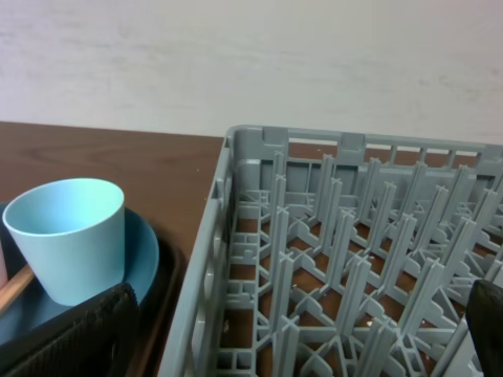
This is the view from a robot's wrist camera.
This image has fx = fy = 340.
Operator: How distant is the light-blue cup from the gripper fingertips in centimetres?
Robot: 26 cm.
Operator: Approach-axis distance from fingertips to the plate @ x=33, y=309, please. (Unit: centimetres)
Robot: 13 cm.
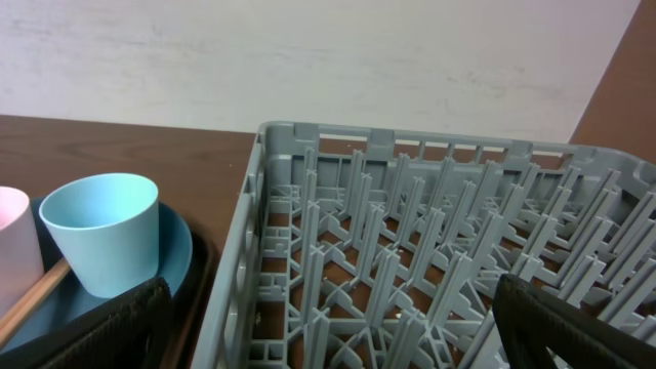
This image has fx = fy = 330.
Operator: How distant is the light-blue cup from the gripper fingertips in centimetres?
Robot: 26 cm.
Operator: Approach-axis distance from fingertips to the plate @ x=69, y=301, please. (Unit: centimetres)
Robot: 13 cm.
